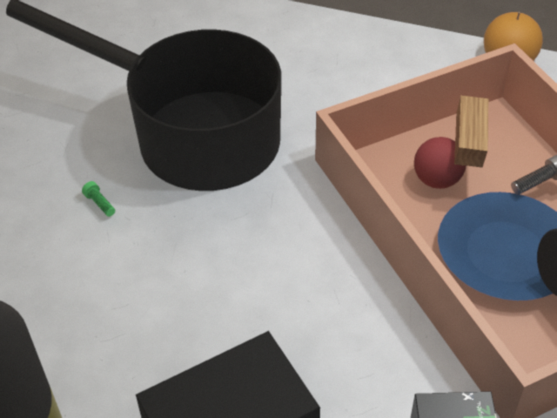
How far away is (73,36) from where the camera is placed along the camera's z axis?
3.417 feet

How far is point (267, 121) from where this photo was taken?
3.255ft

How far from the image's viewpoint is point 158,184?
40.67 inches

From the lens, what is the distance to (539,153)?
105.2cm

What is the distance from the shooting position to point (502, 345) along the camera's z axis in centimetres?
79.7

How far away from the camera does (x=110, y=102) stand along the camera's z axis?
1125mm

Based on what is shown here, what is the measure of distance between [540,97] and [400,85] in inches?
6.41

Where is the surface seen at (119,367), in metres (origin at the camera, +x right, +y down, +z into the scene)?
(-0.151, 0.151, 0.875)

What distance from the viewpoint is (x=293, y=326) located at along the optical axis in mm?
904

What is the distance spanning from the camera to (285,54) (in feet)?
3.875

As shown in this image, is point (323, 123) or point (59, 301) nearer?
point (59, 301)

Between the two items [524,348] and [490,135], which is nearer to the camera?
[524,348]

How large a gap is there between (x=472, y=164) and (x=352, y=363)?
0.832ft

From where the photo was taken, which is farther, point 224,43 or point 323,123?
point 224,43

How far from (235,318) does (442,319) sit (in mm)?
202

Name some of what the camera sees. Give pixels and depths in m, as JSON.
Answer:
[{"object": "bolt", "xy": [536, 177], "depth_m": 0.982}, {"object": "block", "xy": [472, 131], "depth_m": 0.963}]

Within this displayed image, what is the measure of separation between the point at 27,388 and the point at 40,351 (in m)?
0.272

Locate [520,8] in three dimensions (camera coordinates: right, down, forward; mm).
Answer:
(723, -598, 2743)
